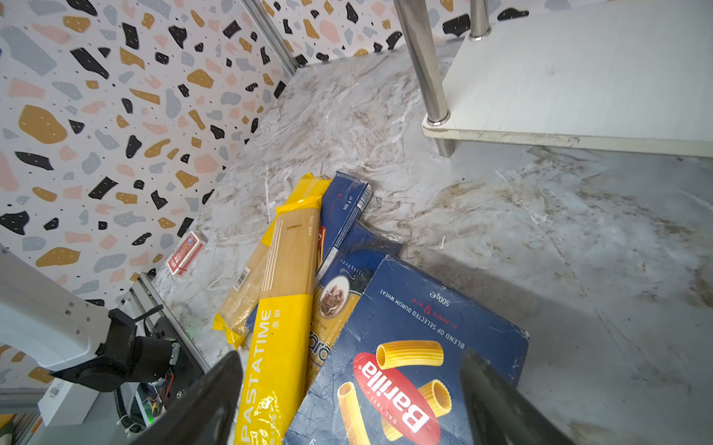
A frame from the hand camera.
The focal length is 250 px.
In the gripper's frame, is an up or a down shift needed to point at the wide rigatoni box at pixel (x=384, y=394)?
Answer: Down.
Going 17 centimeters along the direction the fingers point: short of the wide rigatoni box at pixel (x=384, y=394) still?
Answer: No.
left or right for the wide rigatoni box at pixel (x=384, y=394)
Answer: Right.
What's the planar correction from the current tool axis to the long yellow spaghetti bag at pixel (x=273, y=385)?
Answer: 0.089 meters left / 0.194 meters down.
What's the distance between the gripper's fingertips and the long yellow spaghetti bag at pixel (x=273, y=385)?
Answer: ~0.241 meters.
